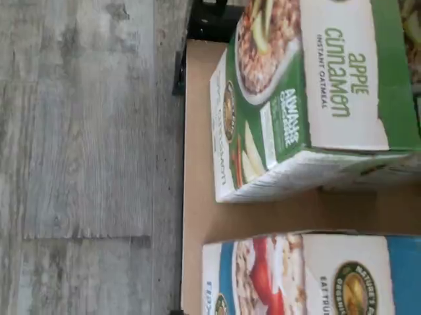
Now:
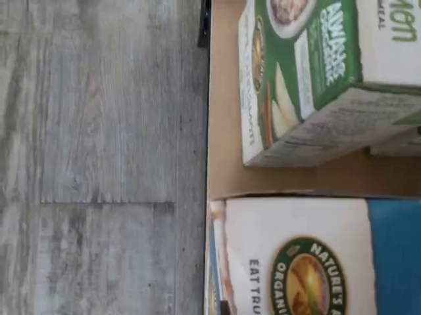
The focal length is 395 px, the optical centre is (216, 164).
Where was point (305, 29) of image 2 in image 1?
[268, 102]
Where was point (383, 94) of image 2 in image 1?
[326, 154]
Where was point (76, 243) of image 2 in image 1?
[56, 277]
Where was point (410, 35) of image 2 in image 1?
[345, 111]
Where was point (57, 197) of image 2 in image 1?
[39, 233]
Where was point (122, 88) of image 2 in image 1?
[102, 132]
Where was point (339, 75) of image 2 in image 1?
[294, 140]
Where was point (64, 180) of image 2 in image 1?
[46, 217]
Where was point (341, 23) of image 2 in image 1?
[295, 103]
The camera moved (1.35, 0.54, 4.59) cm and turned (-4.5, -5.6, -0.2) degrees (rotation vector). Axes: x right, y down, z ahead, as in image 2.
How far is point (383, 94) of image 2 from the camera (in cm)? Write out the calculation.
Match in image 1: (326, 154)
Lens distortion: small
Corrected for the turn = (326, 154) rotated by (4.5, 5.6, 0.2) degrees = (370, 122)
Shift in y = 122 - 94 = 28 px
Pixels from centre = 122 - 164 = -42 px
Depth = (focal length * move down - pixels from centre * move ahead) / shift = (395 * 0.54 - (-42) * 4.59) / 28 = (213.3 - (-192.78)) / 28 = 406.08 / 28 = 14.5 cm
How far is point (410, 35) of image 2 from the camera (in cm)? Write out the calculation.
Match in image 1: (345, 111)
Lens distortion: small
Corrected for the turn = (345, 111) rotated by (4.5, 5.6, 0.2) degrees = (392, 77)
Shift in y = 77 - 35 = 42 px
Pixels from centre = 77 - 164 = -87 px
Depth = (focal length * move down - pixels from centre * move ahead) / shift = (395 * 0.54 - (-87) * 4.59) / 42 = (213.3 - (-399.33)) / 42 = 612.63 / 42 = 14.6 cm
